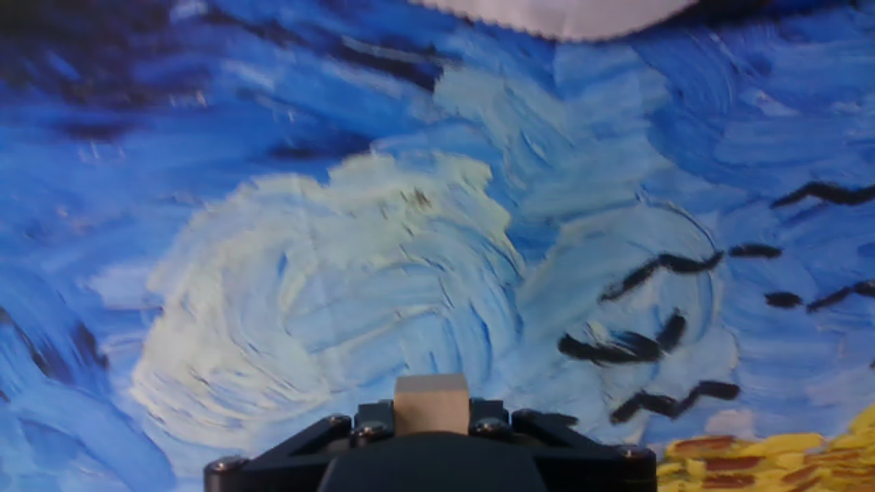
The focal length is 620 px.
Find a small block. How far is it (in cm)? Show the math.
Location: (432, 403)
Edges: (394, 405), (469, 404)
Size in pixels = sqrt((469 - 394)^2 + (405 - 404)^2) = 75 px
Real size ≈ 1.7 cm
Distance = focal length * real size / size in pixels = 620 * 1.7 / 75 = 14.1 cm
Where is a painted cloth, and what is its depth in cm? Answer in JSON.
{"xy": [315, 287], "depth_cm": 33.9}
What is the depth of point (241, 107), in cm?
33.0
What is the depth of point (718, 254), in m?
0.340
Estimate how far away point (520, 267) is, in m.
0.339
